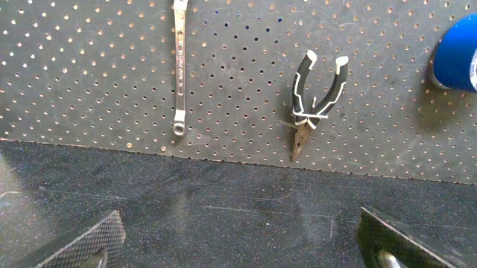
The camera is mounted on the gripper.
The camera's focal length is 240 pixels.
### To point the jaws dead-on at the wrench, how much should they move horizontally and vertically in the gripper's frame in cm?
Left 7.9 centimeters, up 5.9 centimeters.

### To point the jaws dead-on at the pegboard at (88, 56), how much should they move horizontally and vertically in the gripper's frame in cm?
Left 20.6 centimeters, up 2.5 centimeters.

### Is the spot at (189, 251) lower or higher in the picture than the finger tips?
Lower.

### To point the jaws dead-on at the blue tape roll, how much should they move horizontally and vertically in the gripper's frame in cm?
Right 25.2 centimeters, up 1.9 centimeters.

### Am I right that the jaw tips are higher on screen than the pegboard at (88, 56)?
No.

